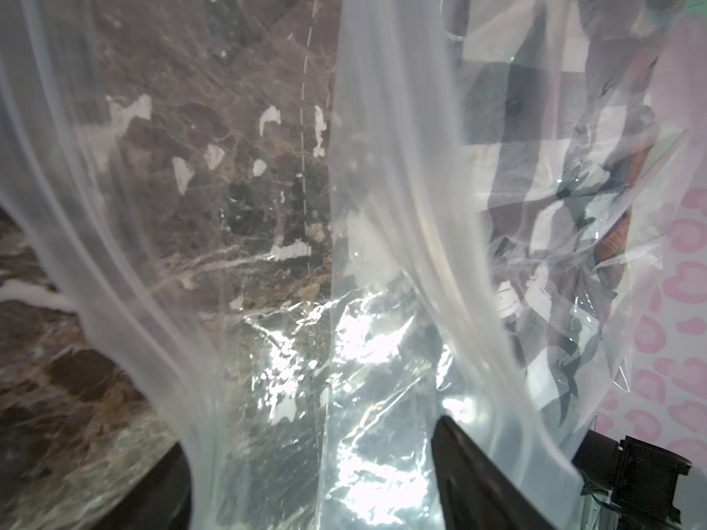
From where the picture was taken, the spot at pixel 33,455 is about 7.9 centimetres away.
Of the spot at pixel 188,484 and the spot at pixel 258,311, the one with the larger depth is the spot at pixel 258,311.
Looking through the camera, the spot at pixel 67,441 is about 8.4 centimetres away.
The range from the camera to the spot at pixel 134,245 is 9.0 centimetres.
Relative to the camera, the spot at pixel 200,172 sits at a depth of 10.0 centimetres.
